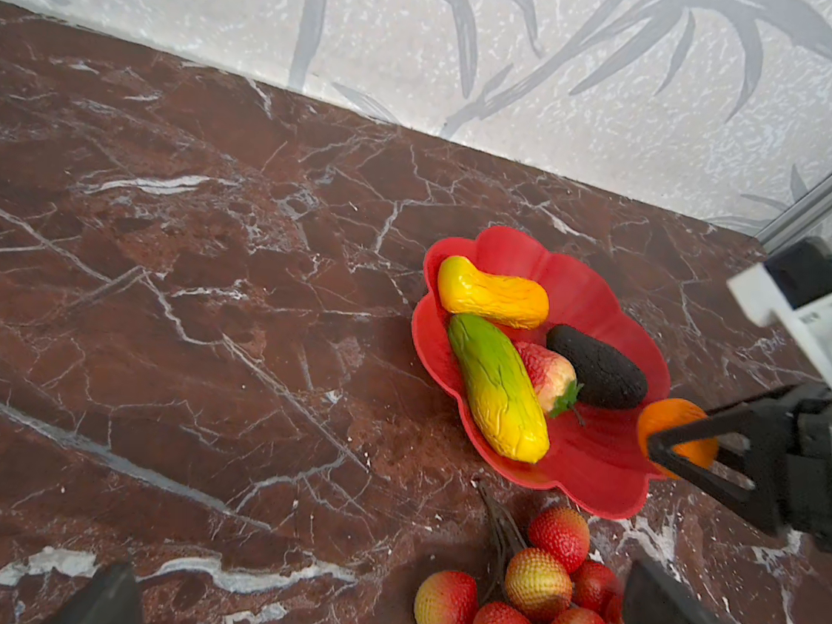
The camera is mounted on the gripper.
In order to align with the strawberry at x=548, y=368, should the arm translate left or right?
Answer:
Pretty sure it's right.
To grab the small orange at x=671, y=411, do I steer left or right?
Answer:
Right, as far as I can tell.
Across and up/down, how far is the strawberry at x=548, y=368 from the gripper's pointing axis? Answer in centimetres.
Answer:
You'd move 14.1 centimetres right and 13.8 centimetres down.
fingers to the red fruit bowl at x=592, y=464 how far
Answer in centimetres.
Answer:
It's 36.3 centimetres.
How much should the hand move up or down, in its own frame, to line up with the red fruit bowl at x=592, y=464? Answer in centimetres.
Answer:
The gripper should go 20.1 centimetres down.
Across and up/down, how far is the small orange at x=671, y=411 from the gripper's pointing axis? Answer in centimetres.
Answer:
Move 20.2 centimetres right and 12.5 centimetres down.
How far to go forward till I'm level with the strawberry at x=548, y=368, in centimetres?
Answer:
28.1 centimetres ahead.
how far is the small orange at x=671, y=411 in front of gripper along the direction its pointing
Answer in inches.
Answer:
Still 8.3 inches.
